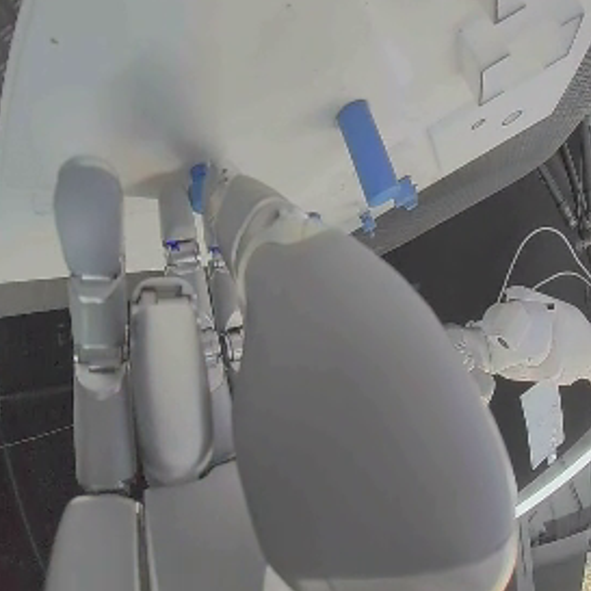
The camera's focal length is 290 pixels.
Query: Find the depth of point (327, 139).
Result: 16.0 centimeters
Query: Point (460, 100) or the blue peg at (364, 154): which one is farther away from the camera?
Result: point (460, 100)
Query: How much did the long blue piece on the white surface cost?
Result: I can't tell its price from a photo.
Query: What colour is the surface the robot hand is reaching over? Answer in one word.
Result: White
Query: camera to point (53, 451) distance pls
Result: 49.3 centimeters
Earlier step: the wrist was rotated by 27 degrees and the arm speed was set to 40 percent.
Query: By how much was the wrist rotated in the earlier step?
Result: 27 degrees
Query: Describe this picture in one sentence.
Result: A grey robotic hand with jointed fingers reaches over a white surface with blue parts on it, while a white robotic device is visible off to the right.
